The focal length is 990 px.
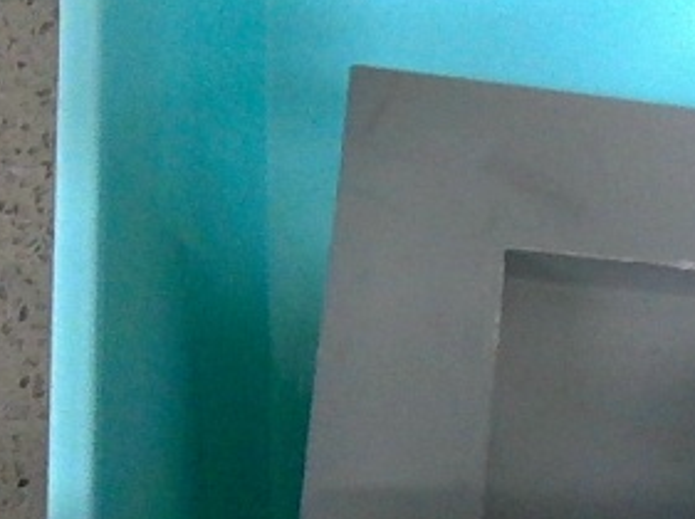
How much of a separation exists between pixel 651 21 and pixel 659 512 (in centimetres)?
12.4

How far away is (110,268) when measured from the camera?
0.314 feet

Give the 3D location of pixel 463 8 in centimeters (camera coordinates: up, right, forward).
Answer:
(5.0, 2.4, 20.5)

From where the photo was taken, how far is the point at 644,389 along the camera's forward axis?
4.56 inches

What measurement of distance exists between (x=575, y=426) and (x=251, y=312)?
0.242 feet

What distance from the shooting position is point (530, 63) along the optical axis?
0.663ft

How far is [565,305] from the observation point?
0.12 meters

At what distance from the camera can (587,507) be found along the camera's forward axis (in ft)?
0.37

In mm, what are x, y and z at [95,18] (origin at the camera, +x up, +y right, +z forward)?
(22, -23, 98)

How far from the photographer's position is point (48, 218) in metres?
0.20

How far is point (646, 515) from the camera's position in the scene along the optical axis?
11.2 cm

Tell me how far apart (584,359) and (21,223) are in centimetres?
12.6

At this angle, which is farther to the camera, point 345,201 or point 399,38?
point 399,38

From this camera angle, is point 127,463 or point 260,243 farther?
point 260,243

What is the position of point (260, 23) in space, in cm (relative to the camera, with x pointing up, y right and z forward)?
(4.5, -1.6, 20.0)

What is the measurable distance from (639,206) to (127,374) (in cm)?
6.0

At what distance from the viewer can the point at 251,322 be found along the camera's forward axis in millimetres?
173

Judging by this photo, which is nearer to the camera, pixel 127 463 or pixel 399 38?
pixel 127 463

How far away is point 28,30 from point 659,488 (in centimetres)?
15.6

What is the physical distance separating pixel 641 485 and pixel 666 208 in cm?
3.3

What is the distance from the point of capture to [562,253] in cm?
11.1
